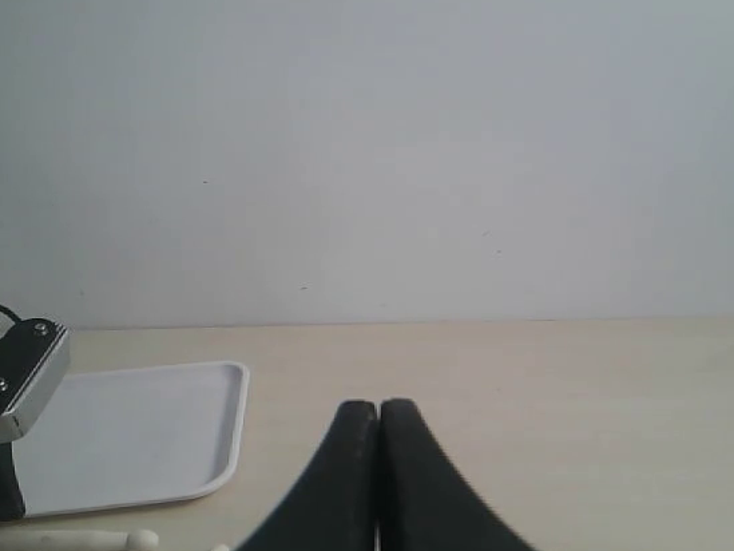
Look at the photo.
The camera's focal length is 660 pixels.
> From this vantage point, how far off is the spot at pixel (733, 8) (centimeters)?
56.3
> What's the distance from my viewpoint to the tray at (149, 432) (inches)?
20.8
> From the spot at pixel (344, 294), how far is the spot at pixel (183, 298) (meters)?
0.170
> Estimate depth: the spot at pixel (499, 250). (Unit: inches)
26.1
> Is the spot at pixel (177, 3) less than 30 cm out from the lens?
No
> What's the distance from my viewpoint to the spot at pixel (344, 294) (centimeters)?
69.0
